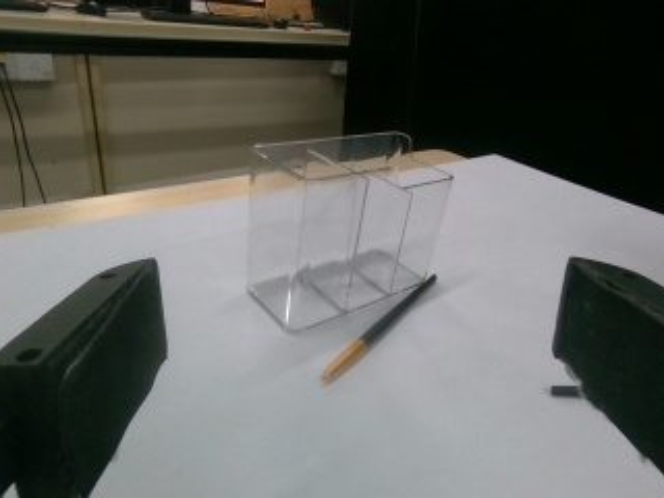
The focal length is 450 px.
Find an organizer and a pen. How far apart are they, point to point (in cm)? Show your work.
Organizer: at (347, 202), depth ≈ 25.0 cm
Pen: at (360, 347), depth ≈ 26.4 cm
Gap across the image ≈ 8.4 cm
Depth gap = 26.4 - 25.0 = 1.4 cm
Straight-line distance = sqrt(gap across the image^2 + depth gap^2) = sqrt(8.4^2 + 1.4^2) = 8.5 cm
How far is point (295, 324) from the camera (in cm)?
27.4
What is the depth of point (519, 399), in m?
0.25
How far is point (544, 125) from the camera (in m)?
1.25
